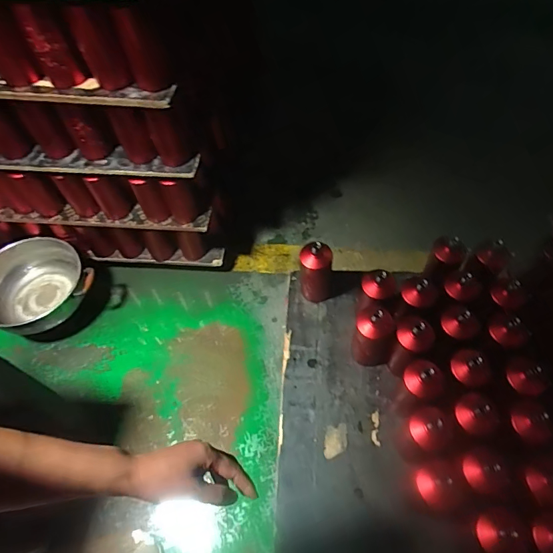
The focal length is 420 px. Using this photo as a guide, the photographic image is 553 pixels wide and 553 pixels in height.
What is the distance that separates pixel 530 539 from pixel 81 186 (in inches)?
53.32

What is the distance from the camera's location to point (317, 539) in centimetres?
85.9

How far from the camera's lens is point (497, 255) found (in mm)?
990

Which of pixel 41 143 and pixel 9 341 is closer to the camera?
pixel 41 143

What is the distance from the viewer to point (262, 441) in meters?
1.304

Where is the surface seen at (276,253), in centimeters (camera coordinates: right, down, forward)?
(0.5, -9.0, 165.0)

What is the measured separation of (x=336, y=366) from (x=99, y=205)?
875mm

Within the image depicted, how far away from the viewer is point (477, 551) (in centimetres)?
74.1

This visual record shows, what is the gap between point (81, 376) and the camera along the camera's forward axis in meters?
1.442

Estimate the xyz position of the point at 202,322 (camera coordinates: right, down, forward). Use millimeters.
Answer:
(-261, 167, 1558)

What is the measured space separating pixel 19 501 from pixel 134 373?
105.6 cm

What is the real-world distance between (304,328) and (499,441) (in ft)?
1.758

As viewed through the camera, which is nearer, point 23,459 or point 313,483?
point 23,459

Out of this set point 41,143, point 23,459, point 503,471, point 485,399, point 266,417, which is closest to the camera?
point 23,459

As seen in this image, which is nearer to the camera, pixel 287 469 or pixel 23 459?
pixel 23 459

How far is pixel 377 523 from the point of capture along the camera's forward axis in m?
0.837

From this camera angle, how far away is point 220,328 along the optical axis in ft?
5.046

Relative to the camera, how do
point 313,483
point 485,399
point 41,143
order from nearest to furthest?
1. point 485,399
2. point 313,483
3. point 41,143

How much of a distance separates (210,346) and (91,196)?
61.0 cm

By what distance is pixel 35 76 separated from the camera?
97.2 cm

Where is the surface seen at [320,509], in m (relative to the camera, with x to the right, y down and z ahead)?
(0.097, 0.495, 0.895)

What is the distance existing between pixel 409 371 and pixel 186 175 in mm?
759

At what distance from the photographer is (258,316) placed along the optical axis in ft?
5.049
